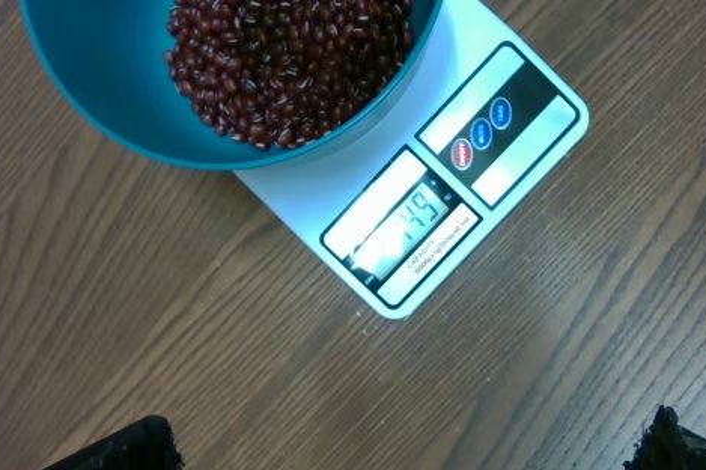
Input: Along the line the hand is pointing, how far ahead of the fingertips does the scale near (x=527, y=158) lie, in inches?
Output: The axial distance from the jaws to the scale near (x=527, y=158) is 7.1in.
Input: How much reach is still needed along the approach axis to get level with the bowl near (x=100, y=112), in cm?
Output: The fingertips would draw even with the bowl near (x=100, y=112) after a forward move of 12.6cm.
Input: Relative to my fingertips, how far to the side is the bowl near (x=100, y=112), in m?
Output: The lateral shift required before the jaws line up with the bowl near (x=100, y=112) is 0.123m to the left.
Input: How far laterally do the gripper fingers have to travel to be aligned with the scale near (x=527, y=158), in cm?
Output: To line the gripper up with the scale near (x=527, y=158), it needs to move 5.7cm to the right.
